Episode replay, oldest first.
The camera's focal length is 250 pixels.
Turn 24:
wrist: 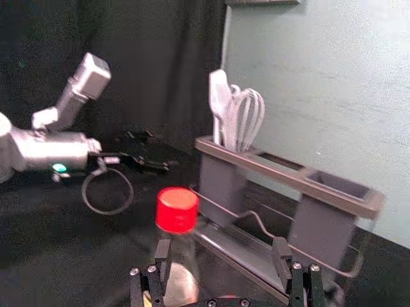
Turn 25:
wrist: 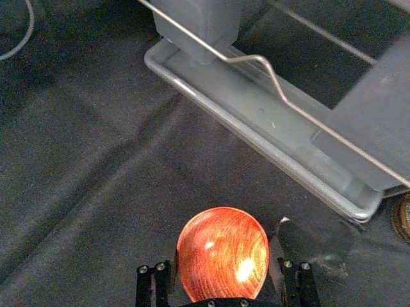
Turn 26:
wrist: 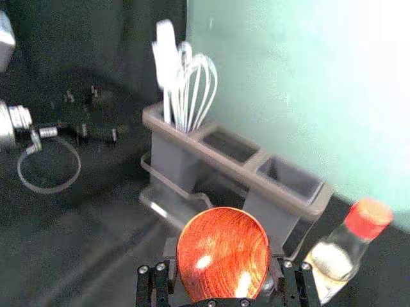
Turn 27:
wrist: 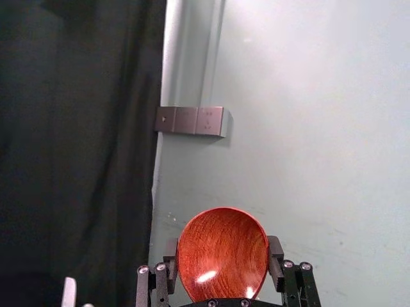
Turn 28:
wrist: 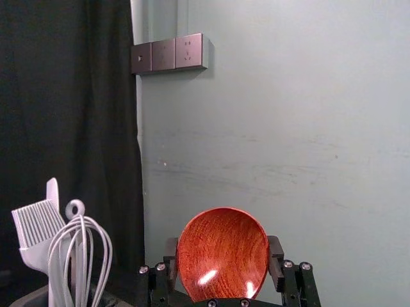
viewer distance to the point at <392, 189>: 54 cm
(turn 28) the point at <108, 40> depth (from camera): 76 cm
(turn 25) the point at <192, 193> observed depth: 21 cm
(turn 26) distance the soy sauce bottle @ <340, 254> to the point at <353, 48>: 59 cm
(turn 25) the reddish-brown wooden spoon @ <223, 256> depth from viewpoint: 17 cm
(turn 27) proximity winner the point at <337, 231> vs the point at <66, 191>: The point at <337, 231>
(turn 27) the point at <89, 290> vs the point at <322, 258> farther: The point at <89, 290>
